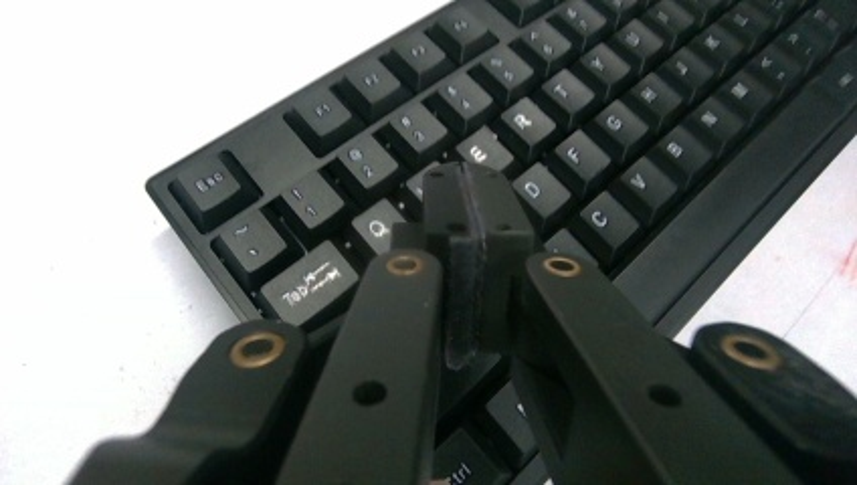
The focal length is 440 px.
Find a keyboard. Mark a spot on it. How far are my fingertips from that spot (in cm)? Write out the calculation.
Where the fingertips would meet: pixel (448, 223), depth ≈ 10.8 cm
Keyboard: pixel (655, 114), depth ≈ 14.0 cm
Ahead = object depth − fingertip depth = 14.0 − 10.8 = 3.2 cm
Right of the fingertips ≈ 6.8 cm
Down from the fingertips ≈ -3.7 cm
Straight-line distance = √(ahead² + right² + down²) = √(3.2² + 6.8² + (-3.7)²) = 8.4 cm
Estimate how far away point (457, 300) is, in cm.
8.4
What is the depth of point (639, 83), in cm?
14.3
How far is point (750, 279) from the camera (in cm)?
14.3
